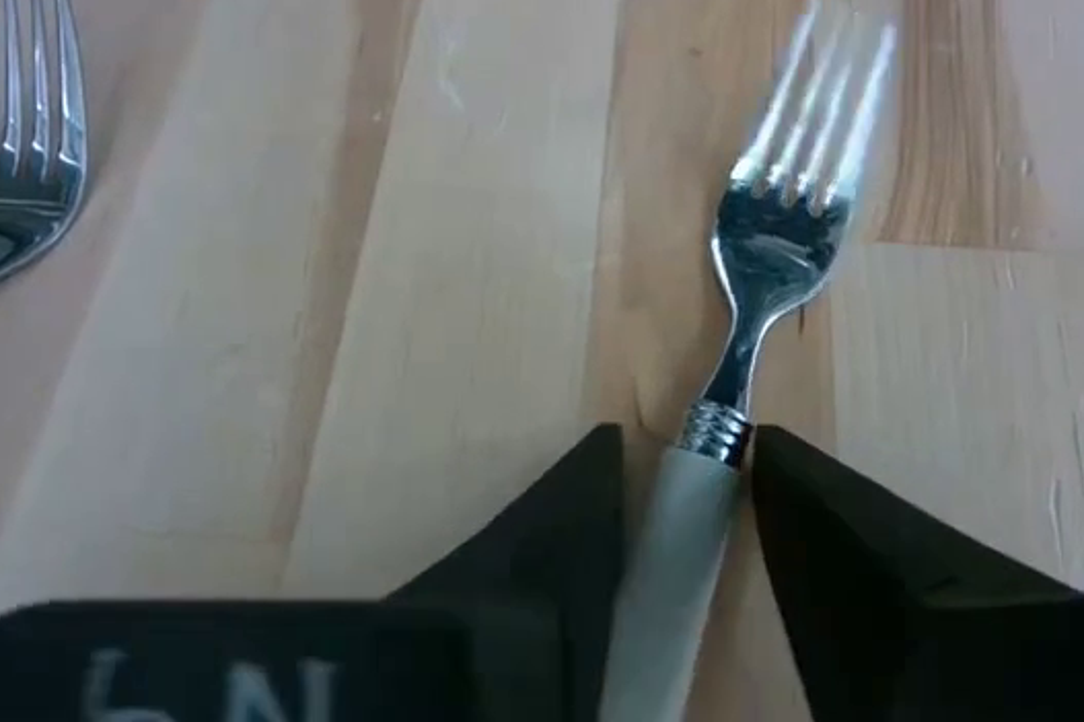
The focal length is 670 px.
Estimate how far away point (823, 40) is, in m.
0.113
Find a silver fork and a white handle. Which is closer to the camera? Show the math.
Silver fork: at (35, 165), depth ≈ 10.1 cm
White handle: at (663, 607), depth ≈ 8.0 cm
Comparison: 8.0 < 10.1
Answer: white handle
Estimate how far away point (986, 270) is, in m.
0.102
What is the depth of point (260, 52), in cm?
11.1
